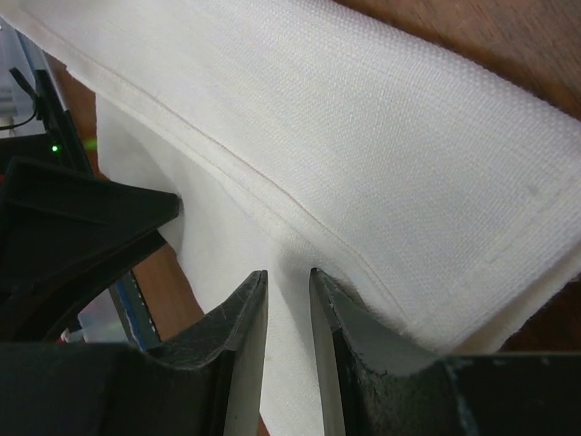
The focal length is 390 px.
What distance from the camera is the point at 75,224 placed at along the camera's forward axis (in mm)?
196

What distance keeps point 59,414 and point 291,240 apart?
0.118 meters

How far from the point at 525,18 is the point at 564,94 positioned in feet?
0.057

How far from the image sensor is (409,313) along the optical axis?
0.108 meters

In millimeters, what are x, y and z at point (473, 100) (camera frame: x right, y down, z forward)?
(39, -25, 84)

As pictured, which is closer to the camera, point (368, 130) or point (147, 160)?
point (368, 130)

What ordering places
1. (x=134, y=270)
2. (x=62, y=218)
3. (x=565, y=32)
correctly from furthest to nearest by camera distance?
(x=134, y=270) > (x=62, y=218) > (x=565, y=32)

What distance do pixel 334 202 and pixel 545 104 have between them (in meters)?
0.062

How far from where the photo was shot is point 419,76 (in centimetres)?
9.2

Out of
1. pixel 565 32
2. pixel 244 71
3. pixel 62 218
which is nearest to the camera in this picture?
pixel 565 32

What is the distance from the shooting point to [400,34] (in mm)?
97

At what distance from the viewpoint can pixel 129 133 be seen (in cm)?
25.2

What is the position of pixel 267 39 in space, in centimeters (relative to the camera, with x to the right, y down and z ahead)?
(-0.7, -5.7, 12.8)

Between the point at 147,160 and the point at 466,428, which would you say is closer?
the point at 466,428

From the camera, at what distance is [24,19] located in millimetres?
215

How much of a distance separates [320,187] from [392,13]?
0.173ft

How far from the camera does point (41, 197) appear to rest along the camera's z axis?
196 millimetres

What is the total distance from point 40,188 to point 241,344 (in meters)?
0.167

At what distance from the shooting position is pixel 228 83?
152 mm

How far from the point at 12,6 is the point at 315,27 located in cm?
19.4

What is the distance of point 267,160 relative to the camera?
0.484 ft

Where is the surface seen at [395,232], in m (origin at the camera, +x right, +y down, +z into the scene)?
(0.029, 0.004, 0.108)
